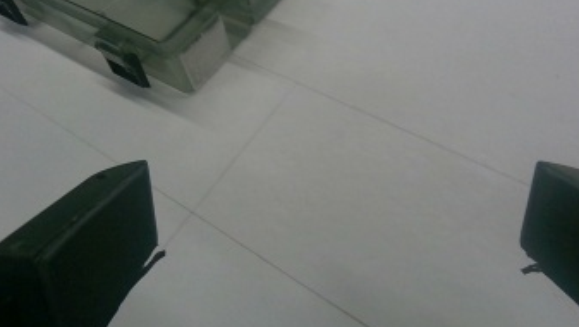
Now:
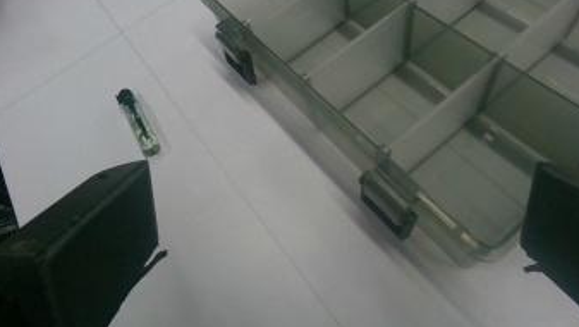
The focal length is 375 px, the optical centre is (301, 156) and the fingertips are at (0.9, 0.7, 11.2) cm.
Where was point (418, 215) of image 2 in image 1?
[136, 54]
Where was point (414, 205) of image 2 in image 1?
[126, 44]
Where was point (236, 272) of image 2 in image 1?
[20, 149]
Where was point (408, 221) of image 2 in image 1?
[130, 59]
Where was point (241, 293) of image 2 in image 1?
[25, 161]
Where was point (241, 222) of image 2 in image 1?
[22, 117]
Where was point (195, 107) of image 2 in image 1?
out of view
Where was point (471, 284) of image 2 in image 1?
[198, 103]
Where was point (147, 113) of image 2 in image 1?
out of view
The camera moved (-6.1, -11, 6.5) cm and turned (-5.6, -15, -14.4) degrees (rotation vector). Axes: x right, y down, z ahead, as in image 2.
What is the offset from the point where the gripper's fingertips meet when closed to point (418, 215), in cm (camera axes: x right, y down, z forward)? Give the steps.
Match in image 1: (136, 54)
Lens distortion: small
Corrected for the turn = (136, 54) rotated by (5.6, 15, 14.4) degrees = (272, -3)
Disparity in y = -3 - 215 = -218 px
Pixels from centre = -3 - 156 = -159 px
Depth = (focal length * move down - pixels from centre * move ahead) / disparity = (375 * (-11) - (-159) * 6.5) / (-218) = (-4125 - (-1033.5)) / (-218) = -3091.5 / (-218) = 14.2 cm
Right of the camera = (x - centre x) * depth / focal length = (418 - 301) * 14.2 / 375 = 4.4 cm
Down from the camera = (y - centre y) * depth / focal length = (215 - 156) * 14.2 / 375 = 2.2 cm
Offset = (right, down, depth) - fingertips = (4.4, 2.2, 14.2) - (0.9, 0.7, 11.2) = (3.5, 1.5, 3.0) cm
Would closing now pinch that exact spot? no
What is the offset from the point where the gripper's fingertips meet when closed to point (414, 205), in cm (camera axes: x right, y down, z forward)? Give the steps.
Match in image 1: (126, 44)
Lens distortion: small
Corrected for the turn = (126, 44) rotated by (5.6, 15, 14.4) degrees = (265, -14)
Disparity in y = -14 - 205 = -219 px
Pixels from centre = -14 - 156 = -170 px
Depth = (focal length * move down - pixels from centre * move ahead) / disparity = (375 * (-11) - (-170) * 6.5) / (-219) = (-4125 - (-1105)) / (-219) = -3020 / (-219) = 13.8 cm
Right of the camera = (x - centre x) * depth / focal length = (414 - 301) * 13.8 / 375 = 4.2 cm
Down from the camera = (y - centre y) * depth / focal length = (205 - 156) * 13.8 / 375 = 1.8 cm
Offset = (right, down, depth) - fingertips = (4.2, 1.8, 13.8) - (0.9, 0.7, 11.2) = (3.3, 1.1, 2.6) cm
Would closing now pinch that exact spot? no
